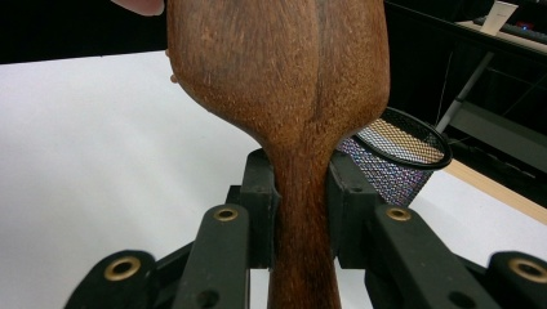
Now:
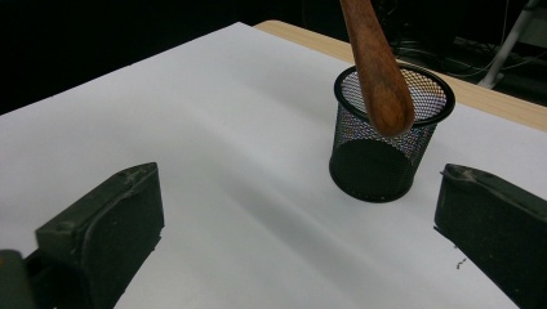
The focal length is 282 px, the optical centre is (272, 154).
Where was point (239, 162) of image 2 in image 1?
[216, 181]
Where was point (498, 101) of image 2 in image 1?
[455, 166]
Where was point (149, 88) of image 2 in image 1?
[119, 84]
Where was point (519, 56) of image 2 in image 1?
[447, 136]
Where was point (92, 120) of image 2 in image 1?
[41, 102]
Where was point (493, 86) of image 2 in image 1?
hidden
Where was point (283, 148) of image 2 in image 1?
hidden
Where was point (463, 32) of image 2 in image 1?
[408, 107]
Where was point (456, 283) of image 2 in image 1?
out of view
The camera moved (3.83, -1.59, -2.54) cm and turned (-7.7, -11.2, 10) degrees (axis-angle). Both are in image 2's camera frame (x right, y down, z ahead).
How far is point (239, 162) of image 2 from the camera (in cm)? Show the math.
In image 1: (216, 181)
Lens distortion: small
Corrected for the turn = (216, 181) rotated by (7.7, 11.2, -10) degrees = (274, 147)
Disparity in x = 274 - 239 = 35 px
Pixels from centre = 274 - 272 = 2 px
Depth = (focal length · move right - pixels from centre · move ahead) / disparity = (282 · 3.83 - 2 · (-2.54)) / 35 = (1080.06 - (-5.08)) / 35 = 1085.14 / 35 = 31.0 cm
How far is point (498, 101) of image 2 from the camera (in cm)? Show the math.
In image 1: (455, 166)
Lens distortion: small
Corrected for the turn = (455, 166) rotated by (7.7, 11.2, -10) degrees = (544, 84)
Disparity in x = 544 - 498 = 46 px
Pixels from centre = 544 - 272 = 272 px
Depth = (focal length · move right - pixels from centre · move ahead) / disparity = (282 · 3.83 - 272 · (-2.54)) / 46 = (1080.06 - (-690.88)) / 46 = 1770.94 / 46 = 38.5 cm
